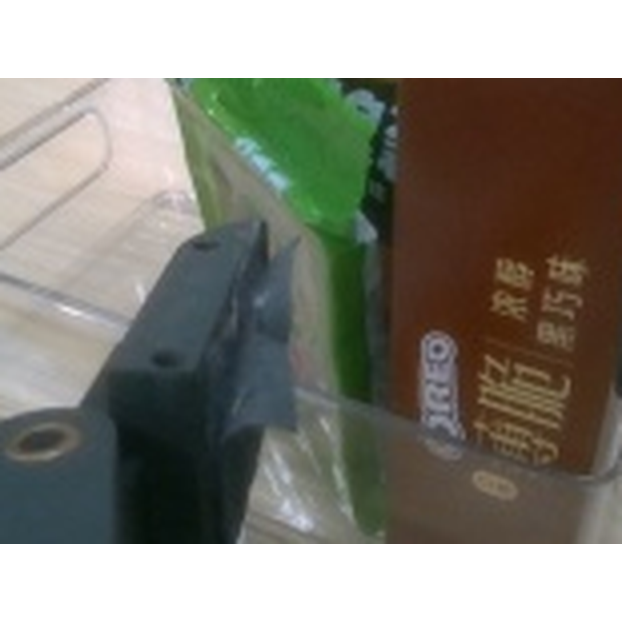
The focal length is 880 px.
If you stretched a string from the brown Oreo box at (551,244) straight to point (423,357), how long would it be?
approx. 5 cm
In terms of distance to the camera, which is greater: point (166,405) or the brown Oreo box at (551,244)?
the brown Oreo box at (551,244)
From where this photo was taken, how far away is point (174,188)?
approx. 45 cm
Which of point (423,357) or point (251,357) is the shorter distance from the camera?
point (251,357)
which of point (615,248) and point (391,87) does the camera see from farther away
point (391,87)
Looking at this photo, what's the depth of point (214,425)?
approx. 8 cm
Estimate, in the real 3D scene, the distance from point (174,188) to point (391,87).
approx. 23 cm
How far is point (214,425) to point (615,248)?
approx. 12 cm
